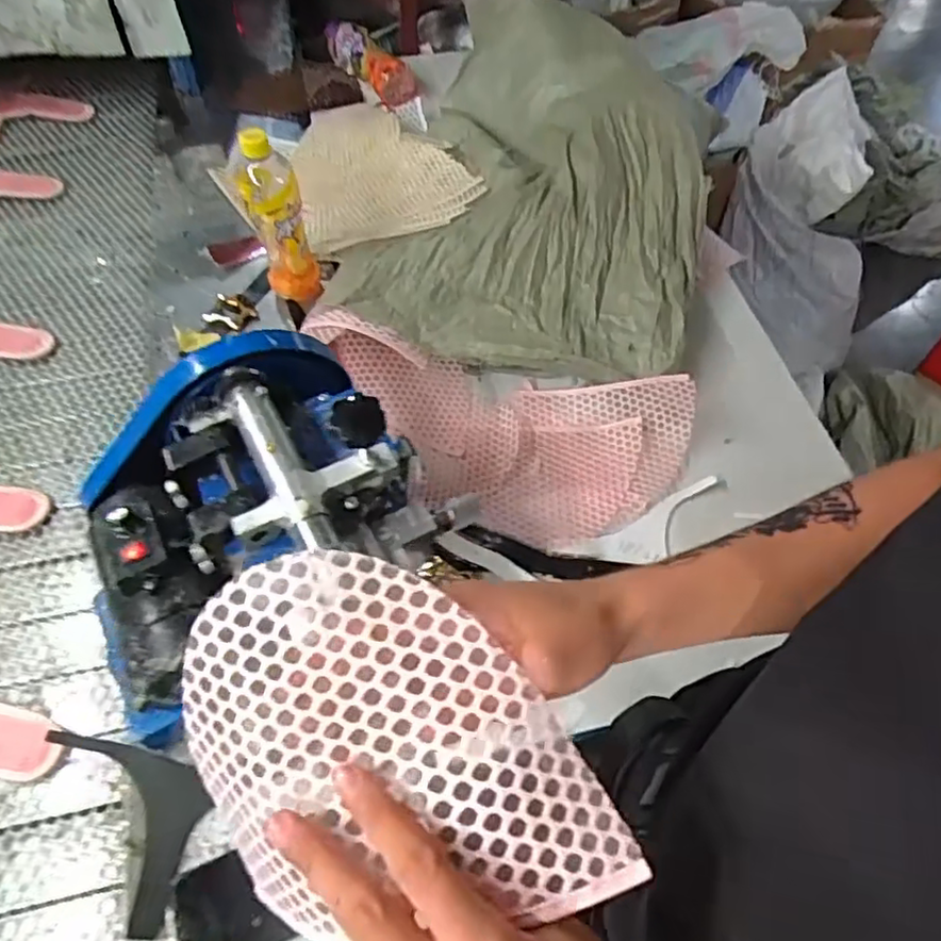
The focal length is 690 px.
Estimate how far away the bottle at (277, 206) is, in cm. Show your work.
Edges: (252, 126), (300, 306)
Real size ≈ 22.6 cm
Size in the image = √((300 - 252)² + (306 - 126)²) = 186 px
Distance from the camera = focal length × real size / size in the image = 690 × 22.6 / 186 = 83.8 cm
